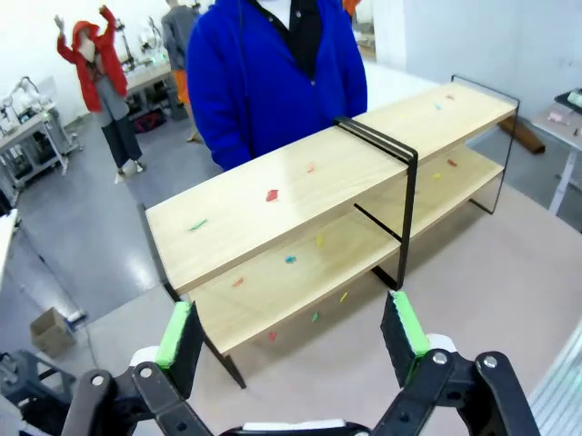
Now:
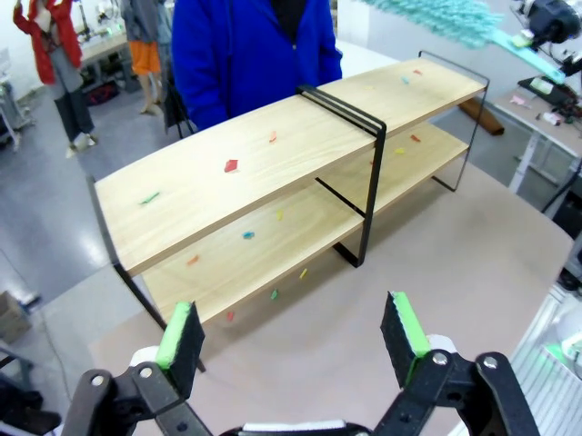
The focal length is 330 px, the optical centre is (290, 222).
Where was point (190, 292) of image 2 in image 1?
[233, 312]
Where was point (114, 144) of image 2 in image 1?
[161, 171]
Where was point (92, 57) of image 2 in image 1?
[137, 86]
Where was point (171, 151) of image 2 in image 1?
[216, 182]
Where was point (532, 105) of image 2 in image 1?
[569, 121]
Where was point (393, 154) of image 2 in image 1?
[429, 179]
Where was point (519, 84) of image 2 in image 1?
[556, 99]
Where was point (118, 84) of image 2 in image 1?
[164, 112]
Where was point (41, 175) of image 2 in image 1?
[89, 199]
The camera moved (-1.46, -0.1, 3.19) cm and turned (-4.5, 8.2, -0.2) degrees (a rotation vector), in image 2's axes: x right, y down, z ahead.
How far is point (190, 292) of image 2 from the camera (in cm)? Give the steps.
Same point in image 1: (233, 312)
Lens distortion: small
Without the rotation = (233, 312) rotated by (4.5, -8.2, 0.2) degrees = (184, 287)
Disparity in x = 184 - 190 = -6 px, too small to triangulate
Depth by eye ≈ 52.2 cm
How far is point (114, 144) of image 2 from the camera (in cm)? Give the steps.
Same point in image 1: (161, 171)
Lens distortion: too large to triangulate
Depth by eye ≈ 247.2 cm
